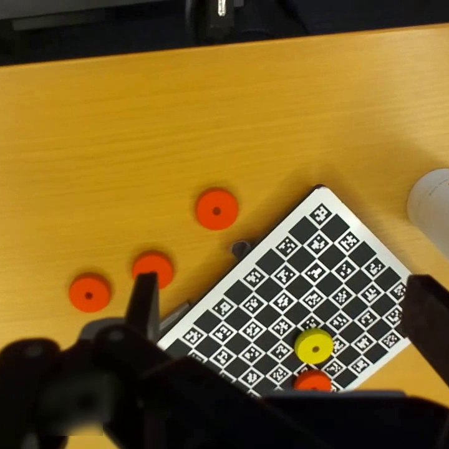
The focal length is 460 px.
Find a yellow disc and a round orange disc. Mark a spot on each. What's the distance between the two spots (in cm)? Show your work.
Yellow disc: at (315, 342), depth ≈ 43.2 cm
Round orange disc: at (151, 262), depth ≈ 40.4 cm
Offset in the image plane ≈ 17.0 cm
Depth offset = 43.2 − 40.4 = 2.8 cm
Distance = √(offset in the image plane² + depth offset²) = √(17.0² + 2.8²) = 17.2 cm
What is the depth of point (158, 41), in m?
0.414
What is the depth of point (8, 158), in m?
0.376
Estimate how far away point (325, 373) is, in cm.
45.7
